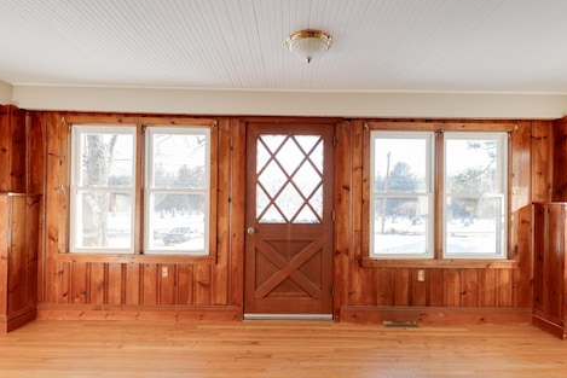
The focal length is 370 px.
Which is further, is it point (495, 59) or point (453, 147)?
point (453, 147)

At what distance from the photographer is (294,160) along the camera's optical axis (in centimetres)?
424

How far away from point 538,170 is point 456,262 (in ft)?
4.48

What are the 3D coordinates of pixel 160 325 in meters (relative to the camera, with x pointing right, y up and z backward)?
(-1.30, -1.45, -3.94)

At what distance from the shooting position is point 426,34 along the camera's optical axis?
269 cm

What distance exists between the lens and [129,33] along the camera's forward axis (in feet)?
9.09

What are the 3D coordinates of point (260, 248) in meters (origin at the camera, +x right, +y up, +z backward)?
(-0.26, -0.67, -4.20)

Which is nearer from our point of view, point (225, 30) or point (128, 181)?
point (225, 30)

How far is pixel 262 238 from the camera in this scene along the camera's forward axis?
13.8 ft

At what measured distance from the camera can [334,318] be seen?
4109mm

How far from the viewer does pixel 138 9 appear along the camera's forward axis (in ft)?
7.98

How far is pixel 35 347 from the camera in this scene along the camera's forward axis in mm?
3321

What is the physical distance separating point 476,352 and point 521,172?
2065 millimetres

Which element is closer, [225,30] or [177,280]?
[225,30]

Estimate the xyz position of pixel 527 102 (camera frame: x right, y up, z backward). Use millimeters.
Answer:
(2605, 924, -3981)

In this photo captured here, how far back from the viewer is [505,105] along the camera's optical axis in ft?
13.1

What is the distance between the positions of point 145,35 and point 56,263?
281 cm

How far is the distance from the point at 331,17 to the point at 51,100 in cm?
318

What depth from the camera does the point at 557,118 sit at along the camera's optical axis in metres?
4.02

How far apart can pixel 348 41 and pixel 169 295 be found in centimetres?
316

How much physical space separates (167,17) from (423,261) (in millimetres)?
3405
